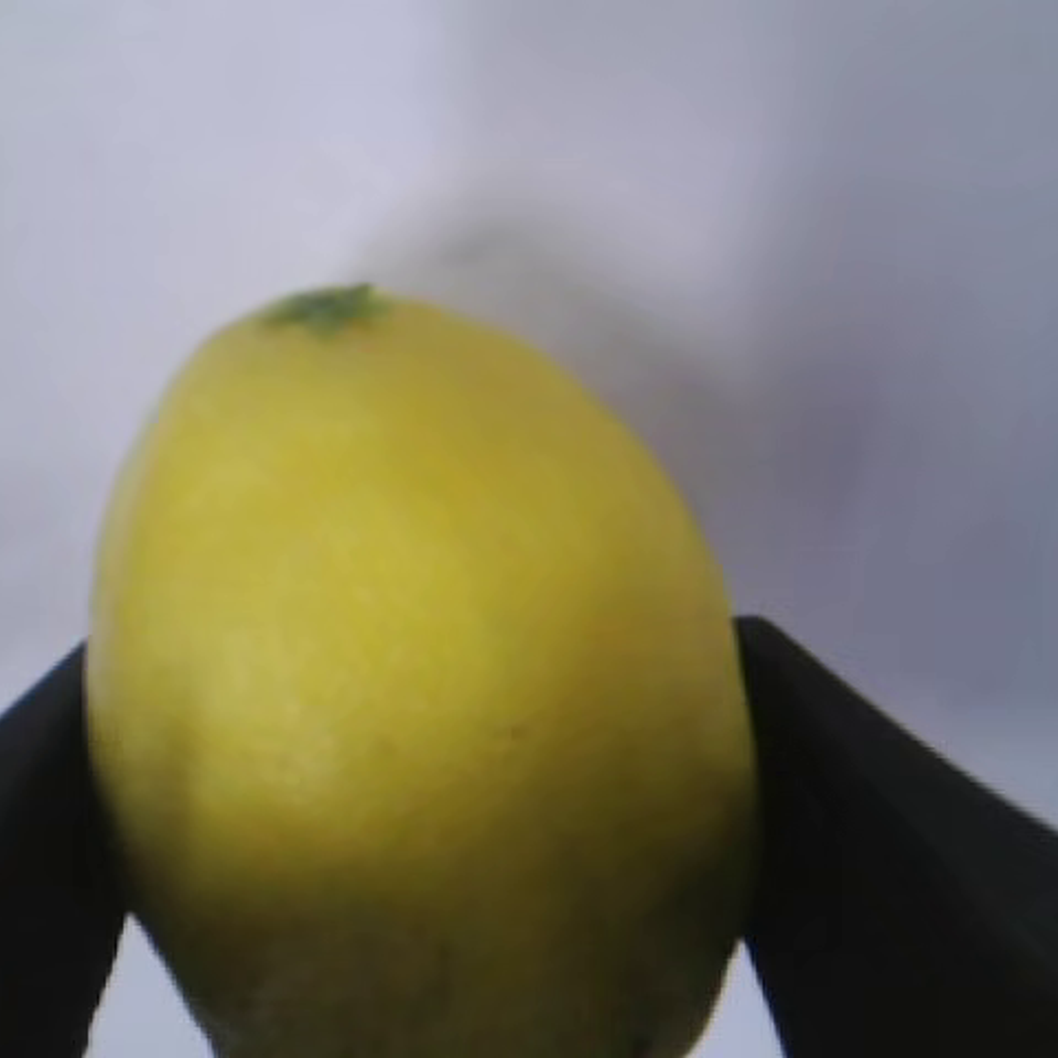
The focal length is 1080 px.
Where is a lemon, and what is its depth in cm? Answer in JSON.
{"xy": [424, 754], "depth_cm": 8.1}
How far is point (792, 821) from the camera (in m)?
0.093
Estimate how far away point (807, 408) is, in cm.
13.3
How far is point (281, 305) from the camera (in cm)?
9.5
